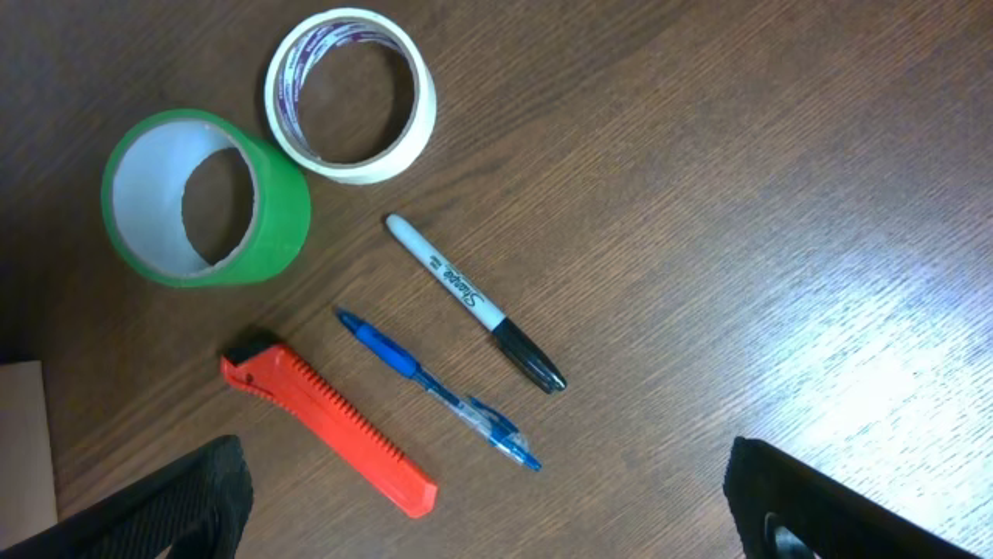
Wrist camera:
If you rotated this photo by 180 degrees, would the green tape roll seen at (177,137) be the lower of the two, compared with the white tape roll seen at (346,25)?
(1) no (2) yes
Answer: 1
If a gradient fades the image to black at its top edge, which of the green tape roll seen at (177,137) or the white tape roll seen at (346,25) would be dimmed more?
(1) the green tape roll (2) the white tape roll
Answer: 2
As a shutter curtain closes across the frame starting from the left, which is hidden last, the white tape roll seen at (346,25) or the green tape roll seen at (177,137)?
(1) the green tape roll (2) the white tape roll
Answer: 2
